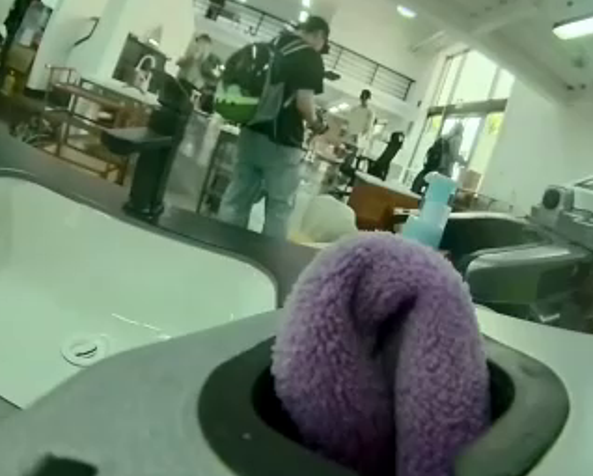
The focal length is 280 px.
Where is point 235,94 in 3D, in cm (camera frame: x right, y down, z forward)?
(-32.8, -68.6, 129.3)

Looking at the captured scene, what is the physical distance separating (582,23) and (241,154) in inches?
106.95

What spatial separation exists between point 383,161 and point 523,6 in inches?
89.98

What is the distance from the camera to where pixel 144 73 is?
7.754 feet

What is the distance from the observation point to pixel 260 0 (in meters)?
4.247

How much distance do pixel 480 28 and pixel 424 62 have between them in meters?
2.556

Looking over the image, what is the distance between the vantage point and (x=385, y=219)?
2.552 metres

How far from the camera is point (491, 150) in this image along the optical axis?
3.707 meters

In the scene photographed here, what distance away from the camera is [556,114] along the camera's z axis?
103.20 inches

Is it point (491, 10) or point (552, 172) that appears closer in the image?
point (491, 10)

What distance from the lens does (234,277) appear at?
0.373 meters

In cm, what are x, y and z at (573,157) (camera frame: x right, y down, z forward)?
(353.0, -82.1, 244.0)

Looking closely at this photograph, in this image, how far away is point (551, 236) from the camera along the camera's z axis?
17.3cm

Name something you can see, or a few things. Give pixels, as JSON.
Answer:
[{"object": "cloth", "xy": [386, 361]}]

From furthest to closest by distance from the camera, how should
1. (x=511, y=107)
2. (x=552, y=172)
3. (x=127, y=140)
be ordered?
(x=511, y=107) → (x=552, y=172) → (x=127, y=140)

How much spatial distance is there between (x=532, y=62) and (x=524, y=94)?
1080 millimetres

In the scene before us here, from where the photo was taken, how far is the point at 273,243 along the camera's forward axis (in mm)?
496

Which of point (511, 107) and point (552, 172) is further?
point (511, 107)
